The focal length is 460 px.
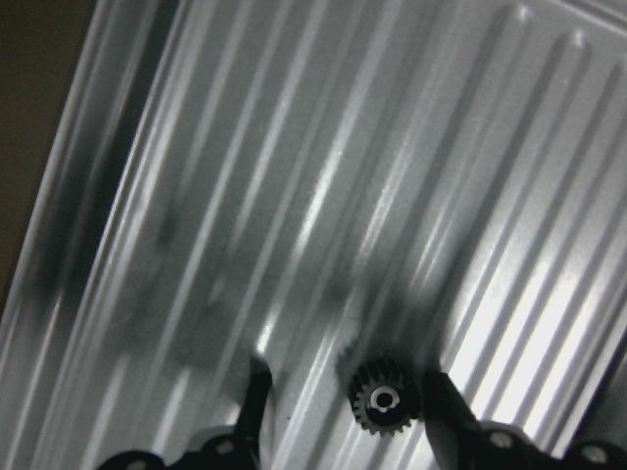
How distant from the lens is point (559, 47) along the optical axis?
139 mm

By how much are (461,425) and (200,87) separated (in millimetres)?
120

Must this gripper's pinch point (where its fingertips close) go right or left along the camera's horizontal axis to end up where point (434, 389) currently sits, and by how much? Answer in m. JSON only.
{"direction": "right", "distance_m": 0.025}

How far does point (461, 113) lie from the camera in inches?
5.57

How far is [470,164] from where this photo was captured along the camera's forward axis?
0.473 ft

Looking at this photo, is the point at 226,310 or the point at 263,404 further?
the point at 226,310

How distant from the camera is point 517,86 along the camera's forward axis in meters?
0.141

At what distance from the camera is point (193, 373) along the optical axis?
0.151 metres

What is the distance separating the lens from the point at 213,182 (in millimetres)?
142

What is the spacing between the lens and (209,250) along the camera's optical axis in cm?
14.5

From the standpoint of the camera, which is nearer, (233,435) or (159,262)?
(233,435)

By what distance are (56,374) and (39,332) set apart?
0.60 inches

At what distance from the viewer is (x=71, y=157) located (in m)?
0.139

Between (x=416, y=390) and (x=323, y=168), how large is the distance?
7.9 cm

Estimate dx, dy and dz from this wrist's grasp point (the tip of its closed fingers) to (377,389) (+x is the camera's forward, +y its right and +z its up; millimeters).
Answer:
(-15, 8, 9)

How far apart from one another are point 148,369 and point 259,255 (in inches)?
2.11

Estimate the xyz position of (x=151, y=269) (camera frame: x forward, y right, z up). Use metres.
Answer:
(0.146, -0.052, -0.011)

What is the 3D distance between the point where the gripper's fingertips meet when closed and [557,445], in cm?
7.6

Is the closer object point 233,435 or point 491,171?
point 233,435

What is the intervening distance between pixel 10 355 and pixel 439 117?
15.7cm

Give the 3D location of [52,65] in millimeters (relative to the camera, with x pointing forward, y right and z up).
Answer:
(136, -79, 51)

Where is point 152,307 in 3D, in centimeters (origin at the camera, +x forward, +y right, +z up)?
(14.8, -5.3, -2.4)

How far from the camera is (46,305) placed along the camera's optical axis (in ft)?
0.478

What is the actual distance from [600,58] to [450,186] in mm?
60
